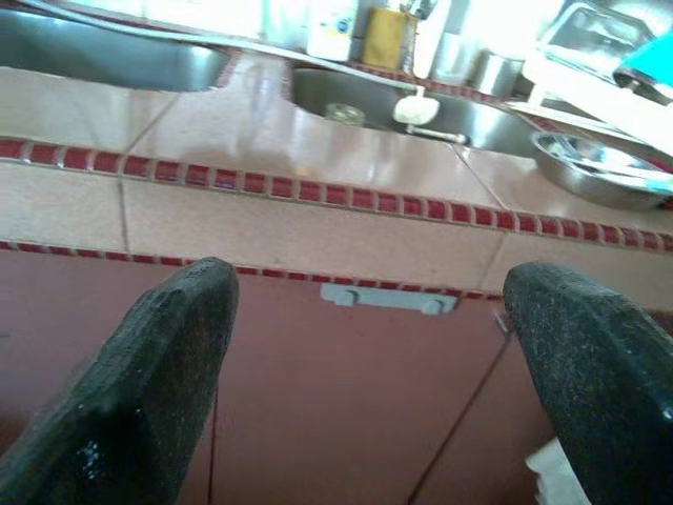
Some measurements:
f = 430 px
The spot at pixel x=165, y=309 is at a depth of 3 in.
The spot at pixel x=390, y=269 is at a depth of 13 in.
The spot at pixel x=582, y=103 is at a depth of 24 in.
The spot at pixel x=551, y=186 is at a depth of 16 in.
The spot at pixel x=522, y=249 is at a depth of 13 in.
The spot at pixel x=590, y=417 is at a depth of 3 in.
